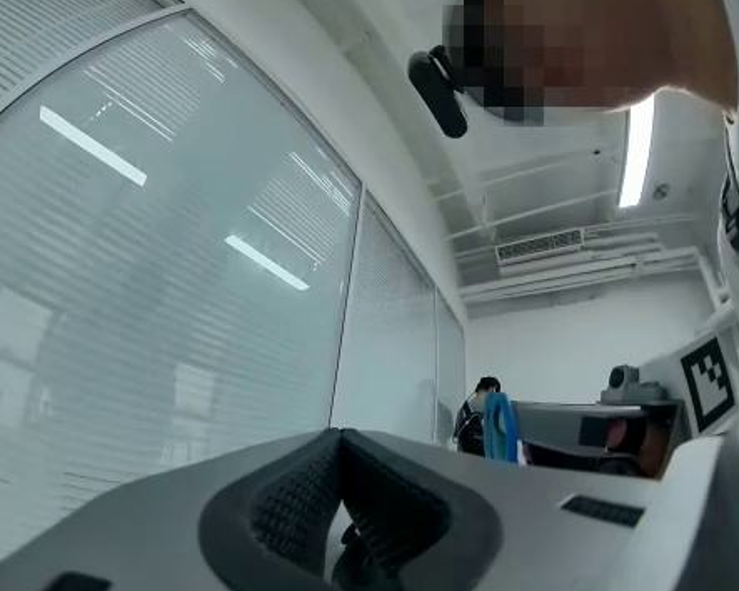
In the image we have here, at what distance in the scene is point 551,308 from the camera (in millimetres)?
2366

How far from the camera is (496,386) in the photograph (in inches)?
71.84

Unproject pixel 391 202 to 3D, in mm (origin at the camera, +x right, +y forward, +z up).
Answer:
(127, 1377, 517)

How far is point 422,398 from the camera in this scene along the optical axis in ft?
4.42

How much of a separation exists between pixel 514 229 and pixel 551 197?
48.6 cm

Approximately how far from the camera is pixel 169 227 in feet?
1.34

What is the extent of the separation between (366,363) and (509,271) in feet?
6.54

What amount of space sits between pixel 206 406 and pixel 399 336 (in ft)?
3.02

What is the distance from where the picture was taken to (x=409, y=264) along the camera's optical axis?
147.9cm

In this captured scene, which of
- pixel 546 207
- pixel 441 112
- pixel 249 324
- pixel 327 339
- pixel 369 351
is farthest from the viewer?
pixel 546 207

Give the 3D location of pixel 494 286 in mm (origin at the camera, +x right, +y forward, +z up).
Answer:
(1246, 2429, 98)

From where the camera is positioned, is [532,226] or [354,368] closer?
[354,368]

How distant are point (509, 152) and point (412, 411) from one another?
208.8cm

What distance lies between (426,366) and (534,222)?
2.00m

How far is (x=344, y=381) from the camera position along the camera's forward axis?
31.49 inches

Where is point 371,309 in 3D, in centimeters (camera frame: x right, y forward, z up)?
(0.8, 102.4, -5.7)

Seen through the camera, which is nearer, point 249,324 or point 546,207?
point 249,324

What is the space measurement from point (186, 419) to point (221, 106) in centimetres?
80.6

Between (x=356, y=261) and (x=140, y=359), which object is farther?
(x=356, y=261)

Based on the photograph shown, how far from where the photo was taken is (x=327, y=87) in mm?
1046

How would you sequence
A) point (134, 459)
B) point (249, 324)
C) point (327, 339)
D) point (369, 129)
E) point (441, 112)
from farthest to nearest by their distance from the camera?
point (369, 129) → point (327, 339) → point (249, 324) → point (134, 459) → point (441, 112)

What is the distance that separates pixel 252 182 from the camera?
0.61 m

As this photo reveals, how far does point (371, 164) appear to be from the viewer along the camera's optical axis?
4.150ft
